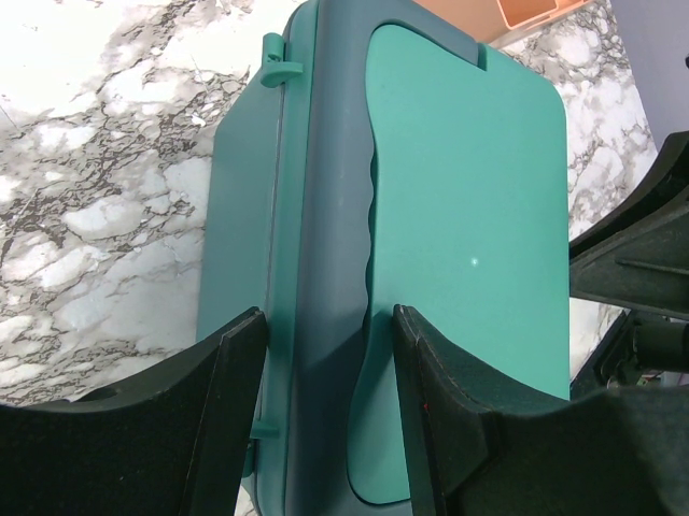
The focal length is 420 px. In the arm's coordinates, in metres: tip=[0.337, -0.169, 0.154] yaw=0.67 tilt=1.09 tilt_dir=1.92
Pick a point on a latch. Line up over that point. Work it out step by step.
Latch: pixel (278, 70)
Going straight down, the gripper lands at: (328, 316)
Offset right in the image: about -0.020 m
Offset up in the image: about 0.087 m
Image right, in the arm's axes = (cos(yaw), sin(yaw)) = (cos(0.67), sin(0.67)) = (0.784, 0.621)
Image up, in the arm's axes = (-sin(yaw), cos(yaw)) = (-0.621, 0.784)
Move = offset right * image right + offset up * image up = -0.020 * (0.784, 0.621) + 0.087 * (-0.621, 0.784) = (-0.070, 0.056) m
Goal = tip + move = (0.337, -0.169) + (-0.070, 0.056) = (0.267, -0.113) m
Length of the move = sqrt((-0.070)^2 + 0.056^2) = 0.090 m
Already lined up (within 0.02 m)? 0.090 >= 0.02, so no
